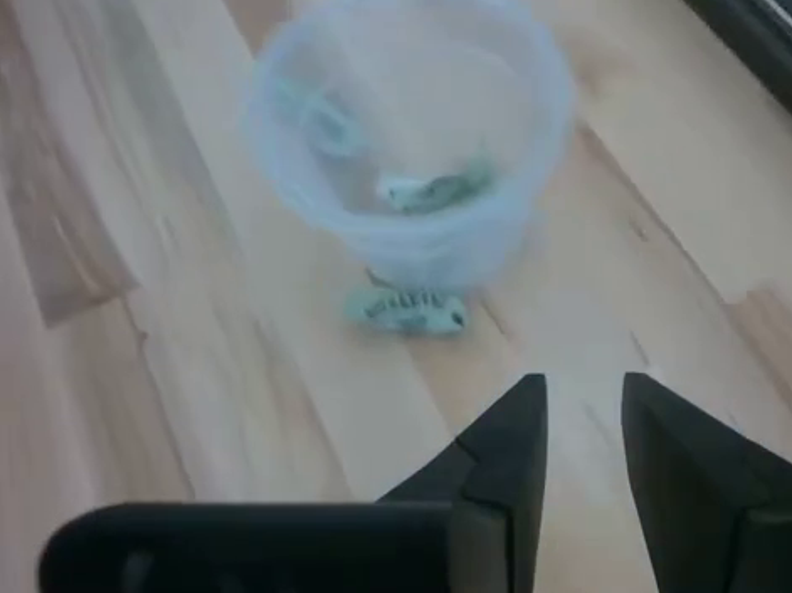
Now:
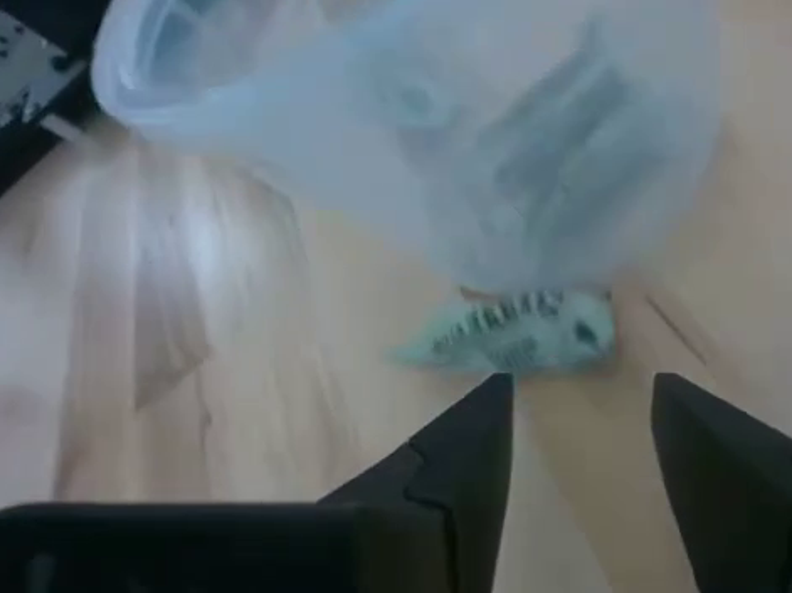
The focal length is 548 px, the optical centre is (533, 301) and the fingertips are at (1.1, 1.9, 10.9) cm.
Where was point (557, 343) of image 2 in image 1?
[440, 322]
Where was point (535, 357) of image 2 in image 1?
[426, 327]
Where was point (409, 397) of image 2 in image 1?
[335, 341]
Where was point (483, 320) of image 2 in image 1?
[399, 302]
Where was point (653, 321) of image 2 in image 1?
[484, 315]
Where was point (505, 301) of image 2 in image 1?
[412, 294]
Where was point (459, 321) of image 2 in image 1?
[383, 300]
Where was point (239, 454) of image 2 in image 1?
[185, 365]
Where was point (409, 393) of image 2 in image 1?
[334, 339]
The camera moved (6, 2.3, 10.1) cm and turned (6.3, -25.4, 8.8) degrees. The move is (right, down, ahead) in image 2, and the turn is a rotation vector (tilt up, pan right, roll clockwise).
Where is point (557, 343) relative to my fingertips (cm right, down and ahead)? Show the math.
Same point in image 1: (440, 322)
Lens distortion: small
With the camera's turn undone = (440, 322) rotated by (-6.3, 25.4, -8.8) degrees = (697, 380)
Shift in x = 697 - 557 = 140 px
Pixels from centre = 697 - 533 = 164 px
Depth = (focal length * move right - pixels from centre * move ahead) / shift = (548 * 6 - 164 * 10.1) / 140 = (3288 - 1656.4) / 140 = 1631.6 / 140 = 11.7 cm
Right of the camera = (x - centre x) * depth / focal length = (557 - 533) * 11.7 / 548 = 0.5 cm
Down from the camera = (y - centre y) * depth / focal length = (343 - 301) * 11.7 / 548 = 0.9 cm
Offset = (right, down, depth) - fingertips = (0.5, 0.9, 11.7) - (1.1, 1.9, 10.9) = (-0.6, -1.0, 0.8) cm
If I closed now, would that point be between the fingertips? maybe
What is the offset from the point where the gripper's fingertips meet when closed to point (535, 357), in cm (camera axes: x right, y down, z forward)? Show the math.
Same point in image 1: (426, 327)
Lens distortion: small
With the camera's turn undone = (426, 327) rotated by (-6.3, 25.4, -8.8) degrees = (683, 387)
Shift in x = 683 - 535 = 148 px
Pixels from centre = 683 - 533 = 150 px
Depth = (focal length * move right - pixels from centre * move ahead) / shift = (548 * 6 - 150 * 10.1) / 148 = (3288 - 1515) / 148 = 1773 / 148 = 12.0 cm
Right of the camera = (x - centre x) * depth / focal length = (535 - 533) * 12.0 / 548 = 0.0 cm
Down from the camera = (y - centre y) * depth / focal length = (357 - 301) * 12.0 / 548 = 1.2 cm
Offset = (right, down, depth) - fingertips = (0.0, 1.2, 12.0) - (1.1, 1.9, 10.9) = (-1.1, -0.7, 1.1) cm
If I closed now, would that point be between the fingertips? maybe
